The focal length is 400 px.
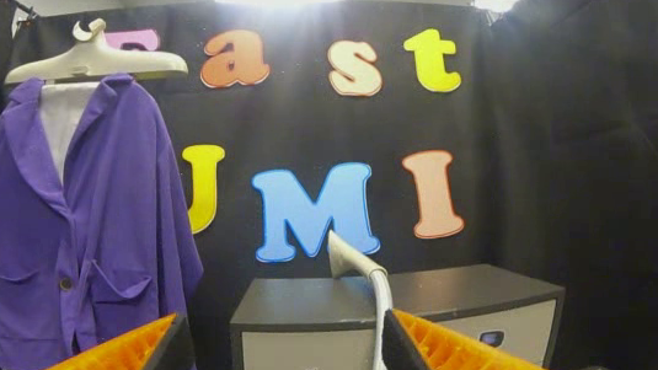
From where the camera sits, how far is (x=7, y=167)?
50.6 centimetres

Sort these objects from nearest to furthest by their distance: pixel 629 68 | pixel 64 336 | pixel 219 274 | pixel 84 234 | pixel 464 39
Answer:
pixel 64 336, pixel 84 234, pixel 629 68, pixel 219 274, pixel 464 39

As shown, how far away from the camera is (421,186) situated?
1.218m

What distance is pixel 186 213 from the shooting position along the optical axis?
2.037ft

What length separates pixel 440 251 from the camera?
1190mm

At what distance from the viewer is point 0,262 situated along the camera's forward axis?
1.581 ft

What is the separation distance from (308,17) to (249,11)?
0.695 ft

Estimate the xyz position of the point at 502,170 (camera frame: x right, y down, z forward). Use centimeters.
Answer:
(55.0, -4.2, 119.5)

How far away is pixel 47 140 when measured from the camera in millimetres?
546

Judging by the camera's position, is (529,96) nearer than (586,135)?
No

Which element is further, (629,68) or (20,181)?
(629,68)

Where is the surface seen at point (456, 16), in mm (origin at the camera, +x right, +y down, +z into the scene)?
(498, -708, 1340)

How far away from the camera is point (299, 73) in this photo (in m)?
1.252

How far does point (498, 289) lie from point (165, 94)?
3.686ft

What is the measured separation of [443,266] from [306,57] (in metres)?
0.881

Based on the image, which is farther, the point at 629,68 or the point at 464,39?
the point at 464,39

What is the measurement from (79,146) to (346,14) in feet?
3.599

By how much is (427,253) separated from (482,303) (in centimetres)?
60.5

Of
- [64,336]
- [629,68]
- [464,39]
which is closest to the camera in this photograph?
[64,336]

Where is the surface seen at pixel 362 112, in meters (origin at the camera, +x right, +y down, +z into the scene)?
(0.107, -0.259, 1.245)

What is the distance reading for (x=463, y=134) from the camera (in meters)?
1.257

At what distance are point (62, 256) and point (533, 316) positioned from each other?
2.428 feet

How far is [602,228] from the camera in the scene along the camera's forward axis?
0.851 m
